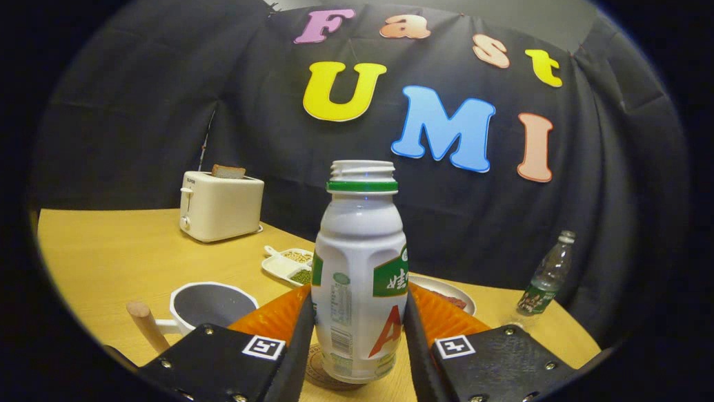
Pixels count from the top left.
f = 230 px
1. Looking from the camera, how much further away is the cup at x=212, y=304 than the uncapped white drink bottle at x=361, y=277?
71 millimetres.
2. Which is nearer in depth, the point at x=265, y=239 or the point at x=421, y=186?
The point at x=265, y=239.
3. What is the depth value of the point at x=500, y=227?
658 millimetres.
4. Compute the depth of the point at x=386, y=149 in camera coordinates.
758 millimetres.
